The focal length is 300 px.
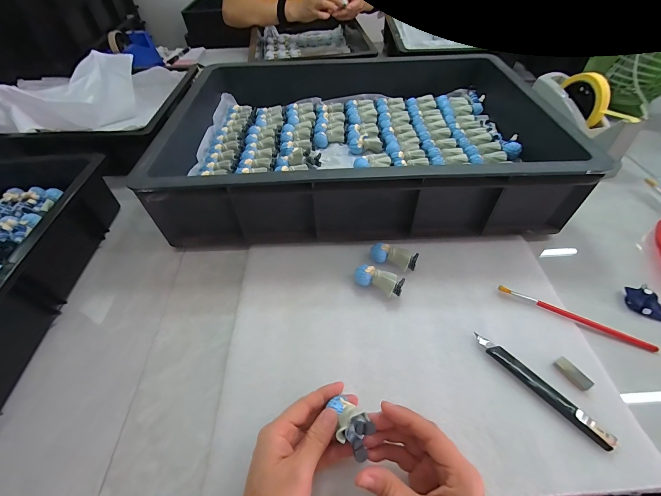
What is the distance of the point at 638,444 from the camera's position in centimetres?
26.9

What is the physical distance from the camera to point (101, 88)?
650 mm

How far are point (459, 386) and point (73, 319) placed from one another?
1.542 ft

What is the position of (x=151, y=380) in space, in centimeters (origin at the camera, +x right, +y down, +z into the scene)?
(-19.8, 14.7, 32.7)

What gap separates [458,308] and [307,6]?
0.850 meters

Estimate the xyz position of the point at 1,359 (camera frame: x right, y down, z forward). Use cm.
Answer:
(-33.8, 11.4, 30.4)

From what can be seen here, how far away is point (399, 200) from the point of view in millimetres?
387

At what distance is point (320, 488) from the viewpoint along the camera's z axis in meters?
0.263

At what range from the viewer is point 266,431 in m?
0.246

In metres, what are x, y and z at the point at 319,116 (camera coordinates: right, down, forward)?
(-0.021, -0.265, 0.594)

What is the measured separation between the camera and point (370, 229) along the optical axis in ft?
1.427

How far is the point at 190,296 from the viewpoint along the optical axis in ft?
1.293

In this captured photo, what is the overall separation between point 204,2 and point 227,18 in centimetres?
110.7

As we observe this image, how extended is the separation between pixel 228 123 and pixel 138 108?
271 millimetres

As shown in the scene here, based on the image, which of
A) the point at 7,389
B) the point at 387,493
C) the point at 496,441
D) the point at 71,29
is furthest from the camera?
the point at 71,29

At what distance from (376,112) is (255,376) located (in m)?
0.519

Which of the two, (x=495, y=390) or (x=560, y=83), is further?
(x=560, y=83)

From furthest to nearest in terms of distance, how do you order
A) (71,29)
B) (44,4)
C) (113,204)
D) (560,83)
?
1. (71,29)
2. (44,4)
3. (560,83)
4. (113,204)

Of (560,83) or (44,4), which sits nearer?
(560,83)

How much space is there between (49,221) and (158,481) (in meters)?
0.322

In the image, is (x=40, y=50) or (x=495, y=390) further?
(x=40, y=50)

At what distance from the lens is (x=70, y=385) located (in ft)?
1.056

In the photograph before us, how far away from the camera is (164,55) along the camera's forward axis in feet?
3.055
